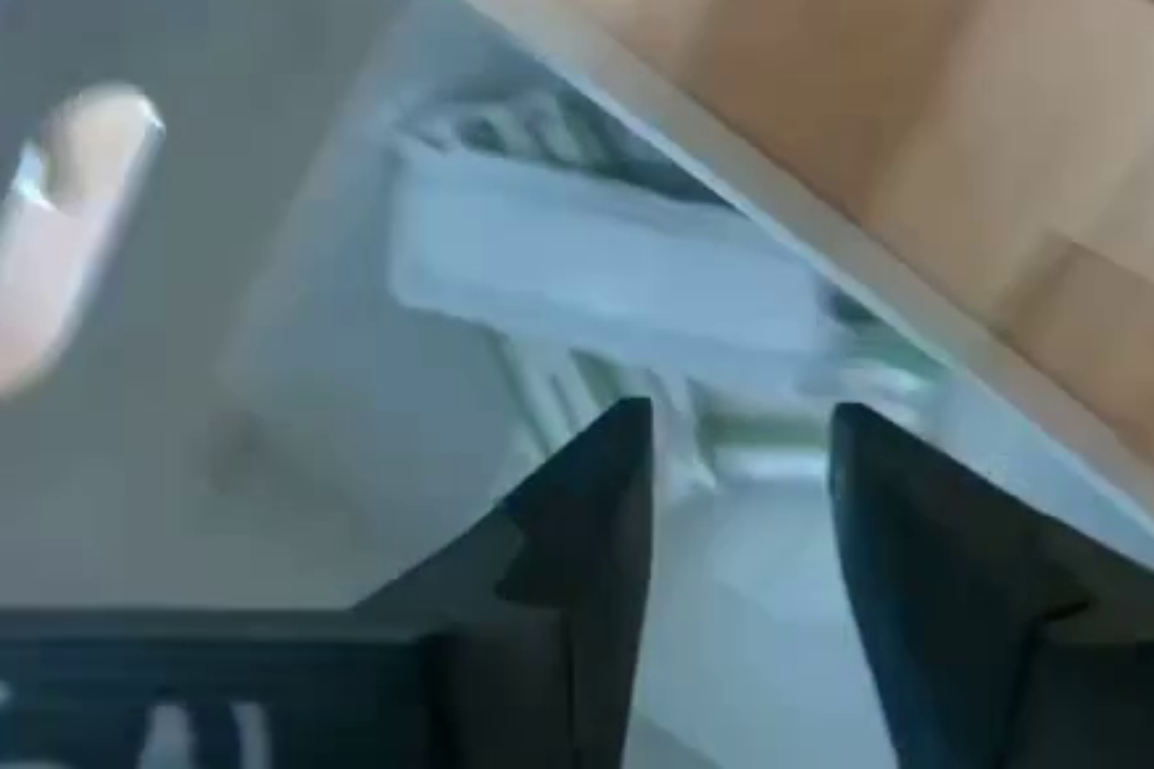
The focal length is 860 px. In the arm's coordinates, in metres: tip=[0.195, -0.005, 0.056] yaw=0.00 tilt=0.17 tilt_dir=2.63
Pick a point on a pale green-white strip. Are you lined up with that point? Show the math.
Pale green-white strip: at (594, 272)
Spot straight below the gripper: (776, 330)
Gap right in the image ≈ -0.034 m
Gap up in the image ≈ 0.010 m
Image right, in the arm's axes = (cos(yaw), sin(yaw)) = (cos(0.00), sin(0.00)) = (1.000, 0.000)
Image up, in the arm's axes = (-sin(yaw), cos(yaw)) = (0.000, 1.000)
Move = gap right * image right + gap up * image up = -0.034 * (1.000, 0.000) + 0.010 * (0.000, 1.000) = (-0.034, 0.010) m
New position = tip + move = (0.195, -0.005) + (-0.034, 0.010) = (0.161, 0.005) m
Length of the move = sqrt((-0.034)^2 + 0.010^2) = 0.035 m
Lined up (within 0.02 m)? 0.035 >= 0.02, so no
